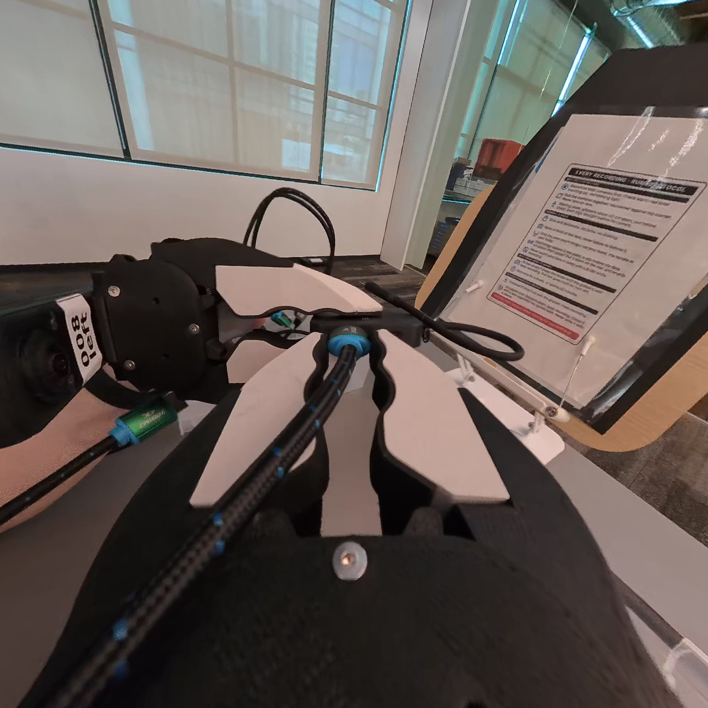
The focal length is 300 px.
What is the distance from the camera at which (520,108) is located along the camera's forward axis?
3869mm

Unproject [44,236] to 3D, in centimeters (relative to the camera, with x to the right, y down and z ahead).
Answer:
(-210.5, -80.0, 201.7)

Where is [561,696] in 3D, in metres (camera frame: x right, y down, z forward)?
(0.026, 0.043, 0.037)

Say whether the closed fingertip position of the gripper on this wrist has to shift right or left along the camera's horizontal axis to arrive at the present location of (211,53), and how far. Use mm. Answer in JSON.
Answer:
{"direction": "left", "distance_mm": 993}

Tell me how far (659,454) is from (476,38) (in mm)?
3550

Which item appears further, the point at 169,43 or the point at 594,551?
the point at 169,43

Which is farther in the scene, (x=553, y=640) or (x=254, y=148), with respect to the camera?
(x=254, y=148)

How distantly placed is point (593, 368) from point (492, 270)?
6.92 inches

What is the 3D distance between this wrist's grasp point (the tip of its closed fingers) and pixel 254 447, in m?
0.080

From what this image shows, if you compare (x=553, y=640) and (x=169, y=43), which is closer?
(x=553, y=640)

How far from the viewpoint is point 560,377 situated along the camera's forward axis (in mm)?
344

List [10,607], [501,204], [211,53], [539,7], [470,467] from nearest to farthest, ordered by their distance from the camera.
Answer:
1. [470,467]
2. [10,607]
3. [501,204]
4. [211,53]
5. [539,7]

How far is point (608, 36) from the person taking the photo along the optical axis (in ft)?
12.800

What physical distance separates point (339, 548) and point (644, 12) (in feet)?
18.463

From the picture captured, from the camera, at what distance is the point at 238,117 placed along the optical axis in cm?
233.4

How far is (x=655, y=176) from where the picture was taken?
30.0cm

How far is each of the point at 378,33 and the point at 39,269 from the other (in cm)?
330.1

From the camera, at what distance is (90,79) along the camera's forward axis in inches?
72.09

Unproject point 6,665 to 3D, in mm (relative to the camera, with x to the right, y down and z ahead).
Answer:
(-252, 226, 215)

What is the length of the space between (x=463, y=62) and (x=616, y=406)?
3.736 meters

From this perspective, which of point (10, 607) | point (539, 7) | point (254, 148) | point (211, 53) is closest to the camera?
point (10, 607)

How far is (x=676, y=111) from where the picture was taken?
0.967 ft

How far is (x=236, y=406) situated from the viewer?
3.46 inches

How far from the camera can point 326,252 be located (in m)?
3.331

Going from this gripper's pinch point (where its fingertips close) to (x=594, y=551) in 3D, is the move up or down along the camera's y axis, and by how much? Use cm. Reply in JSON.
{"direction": "down", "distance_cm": 4.4}

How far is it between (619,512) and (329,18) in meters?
3.496

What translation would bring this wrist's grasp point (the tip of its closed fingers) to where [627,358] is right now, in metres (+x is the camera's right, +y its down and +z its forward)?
(0.284, 0.012, 0.162)
